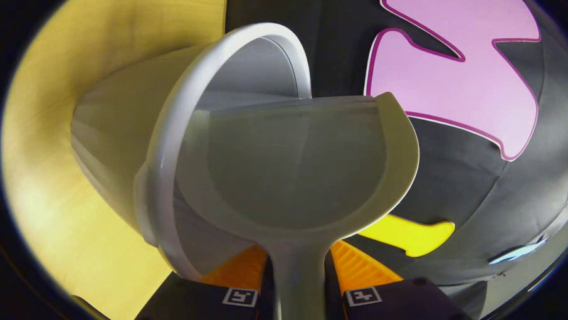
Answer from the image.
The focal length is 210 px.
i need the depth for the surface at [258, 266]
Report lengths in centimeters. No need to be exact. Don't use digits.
ten centimetres
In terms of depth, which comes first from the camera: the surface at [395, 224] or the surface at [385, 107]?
the surface at [385, 107]
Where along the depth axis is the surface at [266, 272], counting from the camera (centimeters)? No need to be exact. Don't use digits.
nine centimetres
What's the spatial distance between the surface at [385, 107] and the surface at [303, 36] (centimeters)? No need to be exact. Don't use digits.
seventeen centimetres
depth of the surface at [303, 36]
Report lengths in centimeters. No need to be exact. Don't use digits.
twenty-three centimetres
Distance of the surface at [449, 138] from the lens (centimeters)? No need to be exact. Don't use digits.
twenty centimetres
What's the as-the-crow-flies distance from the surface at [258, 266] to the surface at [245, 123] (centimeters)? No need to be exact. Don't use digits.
thirteen centimetres
